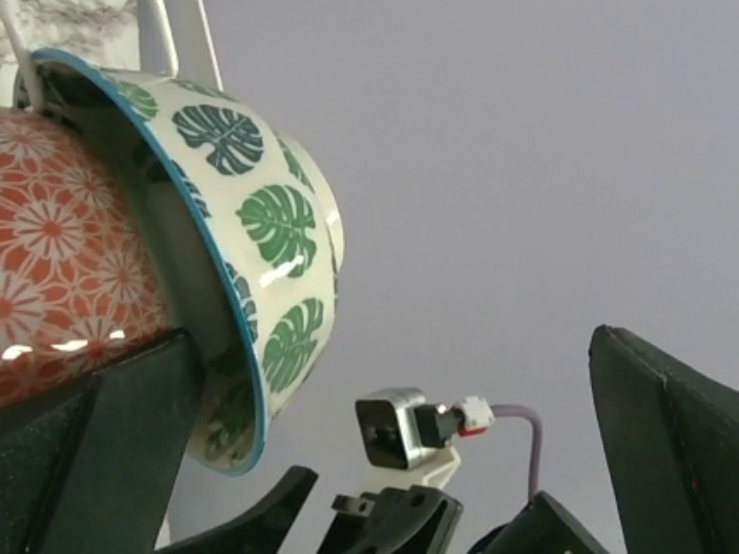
Q1. Could you tell me how far to the left or right the leaf bowl at pixel <234, 204> is from the fingers? Answer in centimetres. A rough figure will do. Tell me briefly.
A1. Looks like 3 cm to the left.

Q2. Camera view: the red star-patterned bowl at pixel <12, 275> left or right of the gripper? Tell me briefly.
A2. Pretty sure it's left.

Q3. Distance from the jaw tips to the leaf bowl at pixel <234, 204> along the approach axis? Answer in centimetres. A rough figure will do. Tell me briefly.
A3. 2 cm more.

